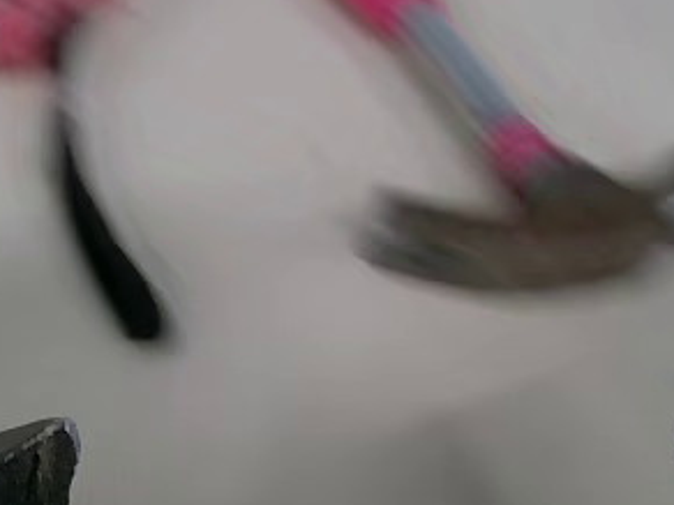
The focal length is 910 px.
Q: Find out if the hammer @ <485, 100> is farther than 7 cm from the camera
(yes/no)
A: Yes.
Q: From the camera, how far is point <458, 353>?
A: 14.3 cm.
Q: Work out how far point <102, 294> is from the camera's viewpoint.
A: 13.7 cm.
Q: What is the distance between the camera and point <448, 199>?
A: 16.1 cm.
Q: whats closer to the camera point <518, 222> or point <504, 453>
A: Point <504, 453>.
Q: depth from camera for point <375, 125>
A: 17.2 cm.
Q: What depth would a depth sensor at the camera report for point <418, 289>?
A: 15.0 cm.
